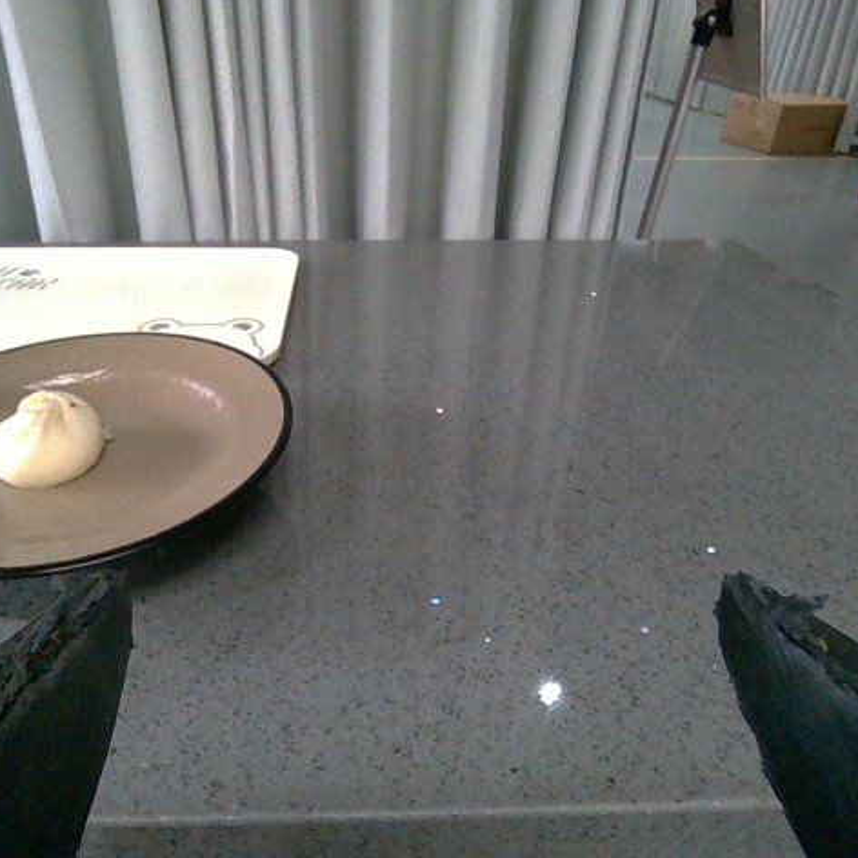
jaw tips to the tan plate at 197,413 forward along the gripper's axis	29.2 centimetres.
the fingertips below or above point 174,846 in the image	Above.
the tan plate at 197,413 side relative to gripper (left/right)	Left.
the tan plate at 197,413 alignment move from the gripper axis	Left by 9.7 centimetres, down by 13.2 centimetres.
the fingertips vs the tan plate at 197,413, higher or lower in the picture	Lower.
